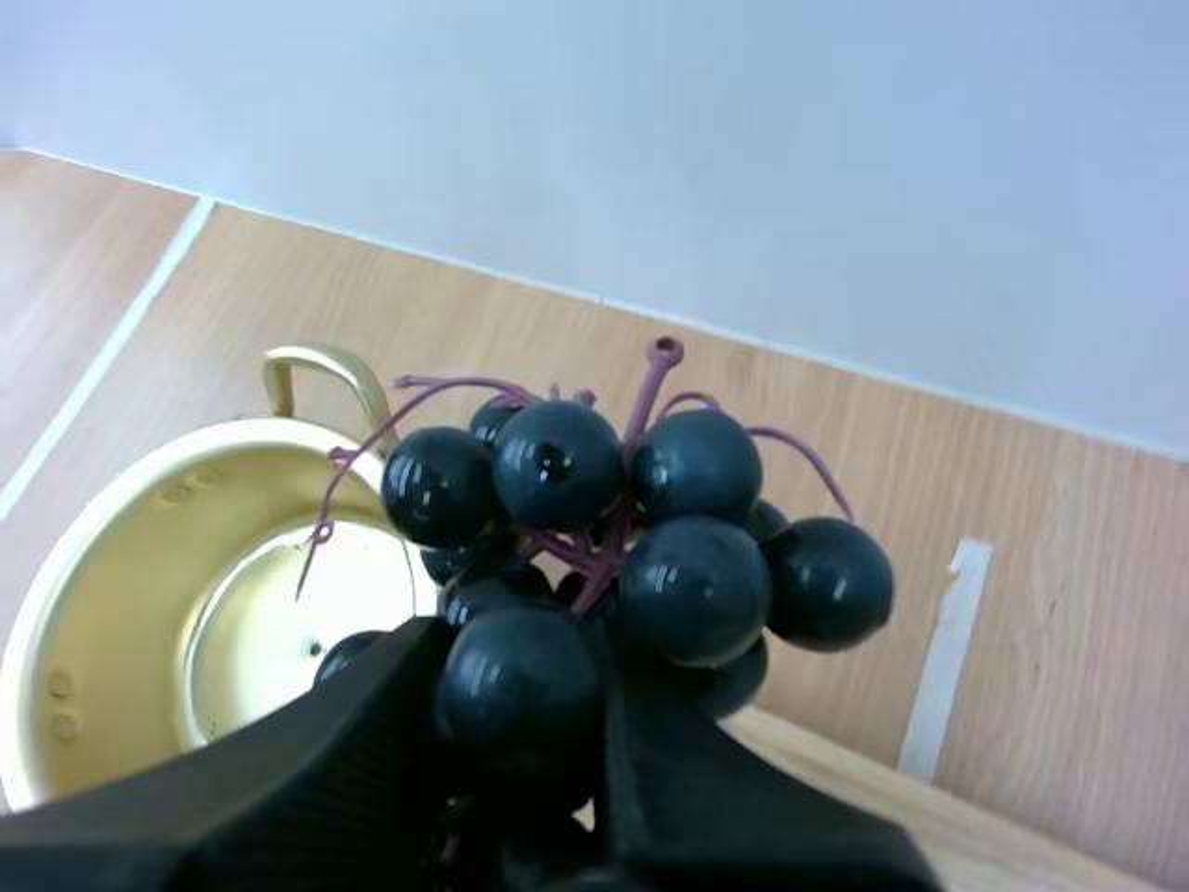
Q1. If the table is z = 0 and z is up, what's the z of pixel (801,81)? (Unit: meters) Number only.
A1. 0.144

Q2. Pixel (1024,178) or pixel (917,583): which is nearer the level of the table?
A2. pixel (917,583)

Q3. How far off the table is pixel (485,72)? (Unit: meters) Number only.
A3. 0.130

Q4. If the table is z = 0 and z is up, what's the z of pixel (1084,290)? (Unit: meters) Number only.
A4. 0.084

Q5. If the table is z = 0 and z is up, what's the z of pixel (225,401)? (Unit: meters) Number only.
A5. 0.000

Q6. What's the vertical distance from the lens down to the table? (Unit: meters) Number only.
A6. 0.293

